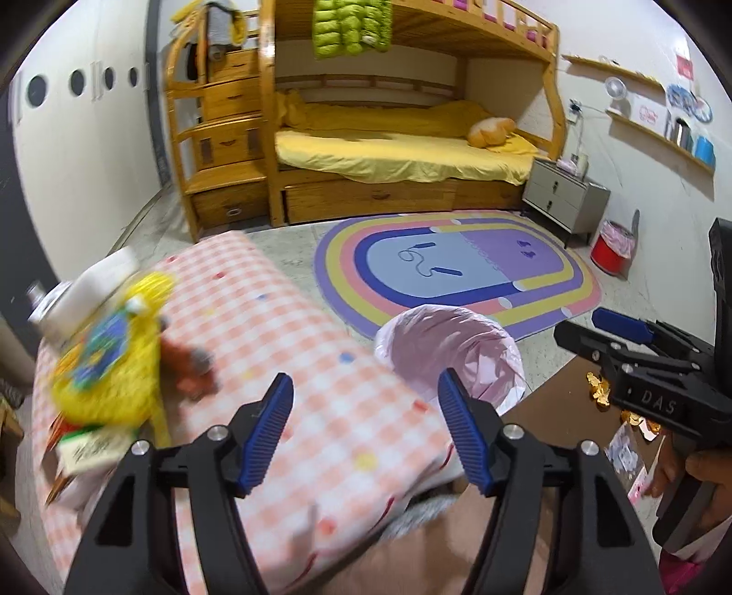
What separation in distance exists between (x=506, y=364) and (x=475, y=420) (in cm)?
44.6

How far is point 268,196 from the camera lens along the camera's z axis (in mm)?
1290

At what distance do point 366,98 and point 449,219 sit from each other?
65.58 inches

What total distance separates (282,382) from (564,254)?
172.8 centimetres

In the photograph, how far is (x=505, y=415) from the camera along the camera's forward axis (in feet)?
1.164

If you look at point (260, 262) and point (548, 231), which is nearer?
point (260, 262)

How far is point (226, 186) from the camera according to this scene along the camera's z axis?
3.679 ft

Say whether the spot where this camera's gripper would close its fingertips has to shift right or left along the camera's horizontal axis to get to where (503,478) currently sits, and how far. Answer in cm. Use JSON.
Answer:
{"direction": "right", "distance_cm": 3.5}

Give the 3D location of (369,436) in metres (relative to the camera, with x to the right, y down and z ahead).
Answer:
(0.004, 0.101, 0.208)

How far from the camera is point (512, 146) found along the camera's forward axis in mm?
1619

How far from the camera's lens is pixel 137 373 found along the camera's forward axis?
0.420 ft

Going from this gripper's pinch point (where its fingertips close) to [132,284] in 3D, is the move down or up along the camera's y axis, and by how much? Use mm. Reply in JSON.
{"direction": "up", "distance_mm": 55}

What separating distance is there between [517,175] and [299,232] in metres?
1.364

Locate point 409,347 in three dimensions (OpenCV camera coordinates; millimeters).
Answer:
(90, 77, 565)

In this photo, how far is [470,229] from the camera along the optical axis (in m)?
1.392

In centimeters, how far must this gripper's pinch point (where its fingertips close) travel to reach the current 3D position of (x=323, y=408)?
11.2

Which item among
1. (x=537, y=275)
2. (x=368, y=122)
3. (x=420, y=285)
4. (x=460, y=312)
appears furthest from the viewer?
(x=368, y=122)

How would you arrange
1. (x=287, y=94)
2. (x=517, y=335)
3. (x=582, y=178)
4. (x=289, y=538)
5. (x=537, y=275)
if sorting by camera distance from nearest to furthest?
(x=289, y=538) → (x=517, y=335) → (x=537, y=275) → (x=582, y=178) → (x=287, y=94)

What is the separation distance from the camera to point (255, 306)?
0.311 m

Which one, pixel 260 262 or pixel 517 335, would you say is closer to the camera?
pixel 260 262

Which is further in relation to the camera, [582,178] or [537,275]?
[582,178]

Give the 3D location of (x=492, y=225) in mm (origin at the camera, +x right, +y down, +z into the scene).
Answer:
(730, -479, 1450)

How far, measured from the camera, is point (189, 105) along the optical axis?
1.628 m

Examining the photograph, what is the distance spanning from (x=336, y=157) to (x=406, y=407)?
3.944 feet

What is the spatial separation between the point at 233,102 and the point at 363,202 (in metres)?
1.158

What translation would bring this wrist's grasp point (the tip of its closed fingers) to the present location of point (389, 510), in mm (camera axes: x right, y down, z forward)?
(18, 111, 37)

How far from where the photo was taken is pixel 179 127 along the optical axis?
172.3cm
